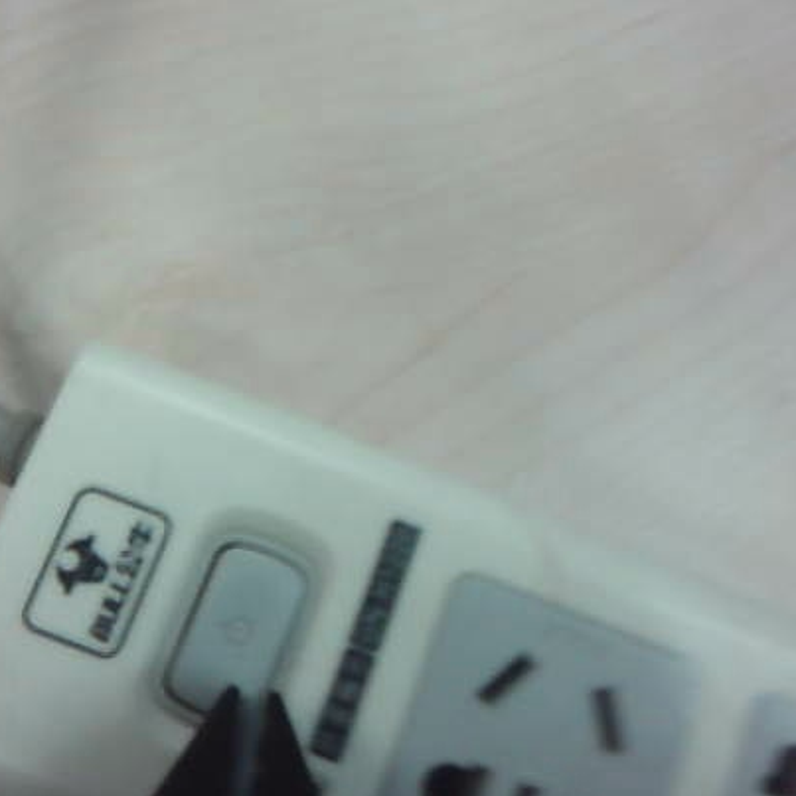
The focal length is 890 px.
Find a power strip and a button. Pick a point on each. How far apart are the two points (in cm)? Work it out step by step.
Power strip: at (473, 662), depth: about 11.1 cm
Button: at (245, 613), depth: about 11.0 cm
Gap across the image: about 2.9 cm
Depth gap = 11.1 - 11.0 = 0.1 cm
Straight-line distance = sqrt(gap across the image^2 + depth gap^2) = sqrt(2.9^2 + 0.1^2) = 2.9 cm
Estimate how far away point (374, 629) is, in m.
0.111
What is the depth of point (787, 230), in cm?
16.8
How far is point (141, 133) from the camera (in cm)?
16.0
